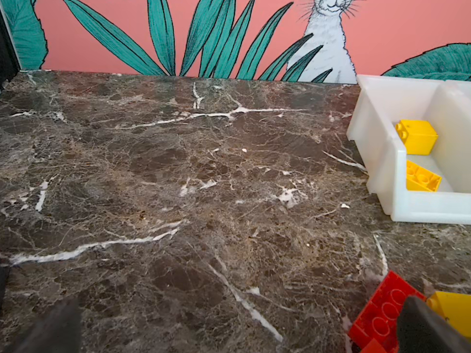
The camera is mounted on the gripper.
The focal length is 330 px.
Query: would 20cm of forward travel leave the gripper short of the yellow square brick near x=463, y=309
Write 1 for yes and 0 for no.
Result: 0
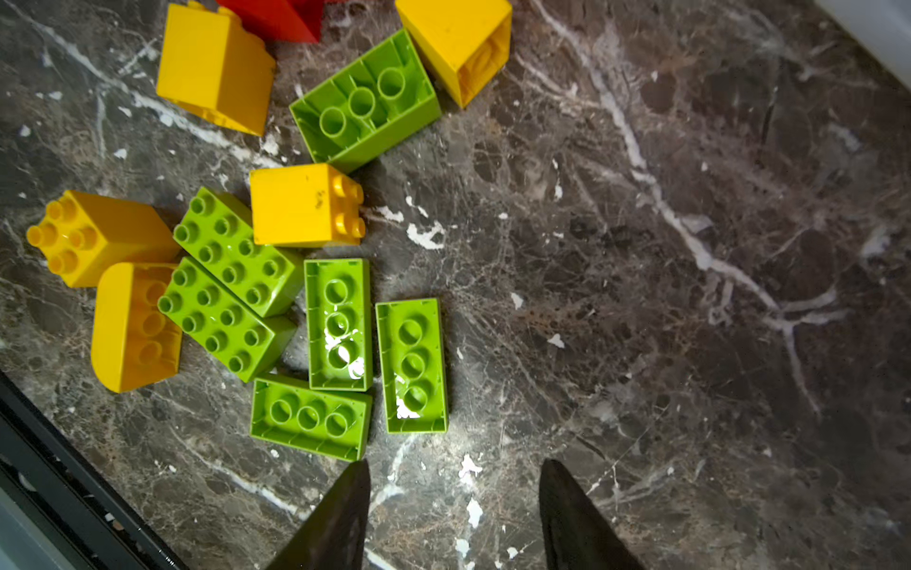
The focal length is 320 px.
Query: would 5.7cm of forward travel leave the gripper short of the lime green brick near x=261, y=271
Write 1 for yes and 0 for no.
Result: 1
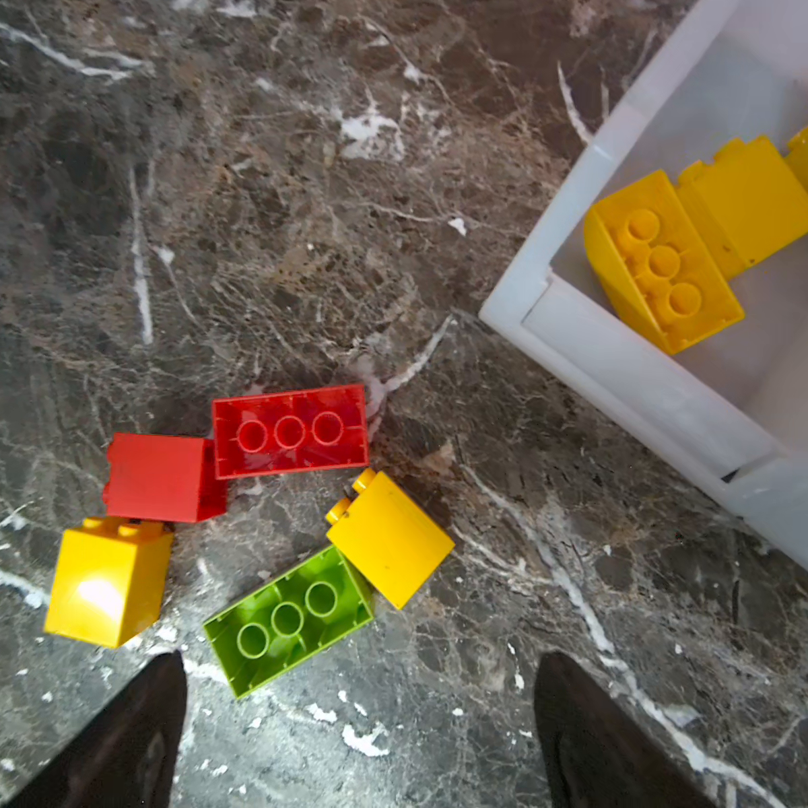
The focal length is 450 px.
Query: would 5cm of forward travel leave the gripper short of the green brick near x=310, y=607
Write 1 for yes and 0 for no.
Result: 1
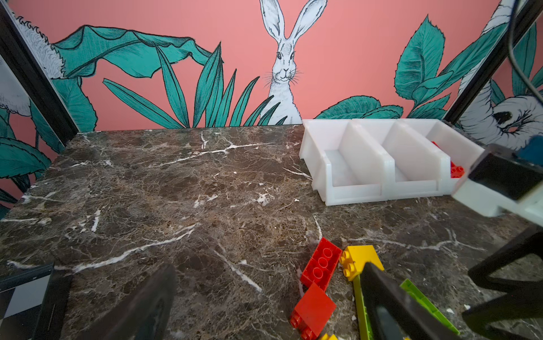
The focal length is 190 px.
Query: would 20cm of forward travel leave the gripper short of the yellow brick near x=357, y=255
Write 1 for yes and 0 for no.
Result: 0
